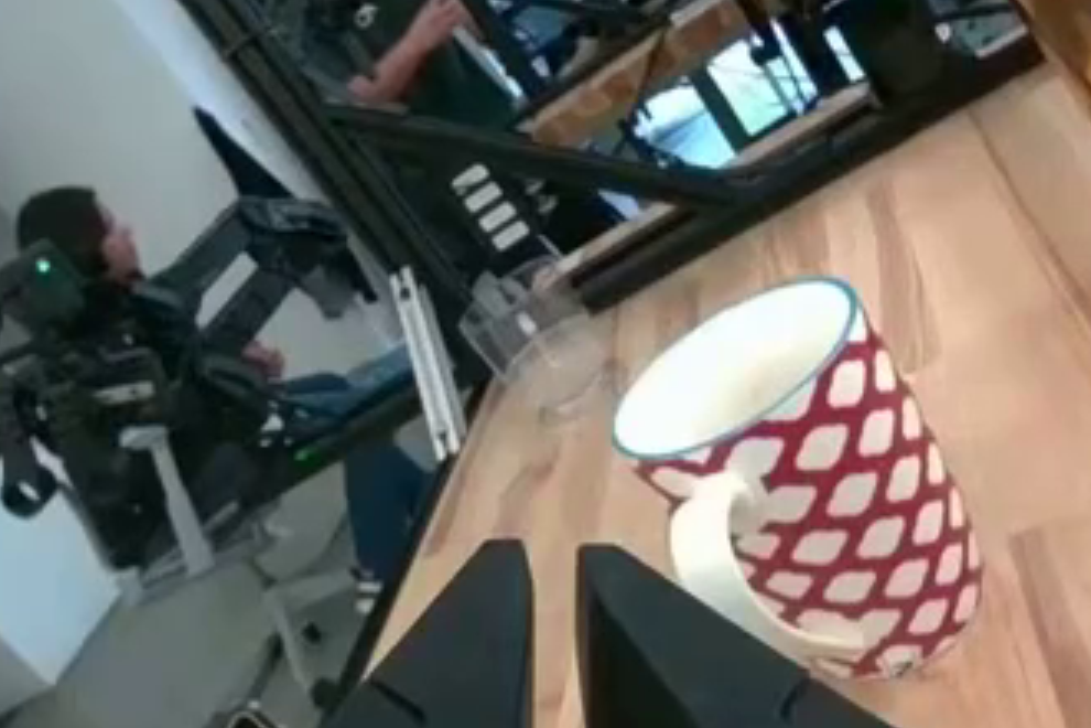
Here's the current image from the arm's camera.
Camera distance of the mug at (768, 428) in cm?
29 centimetres

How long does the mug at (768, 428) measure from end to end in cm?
12 centimetres

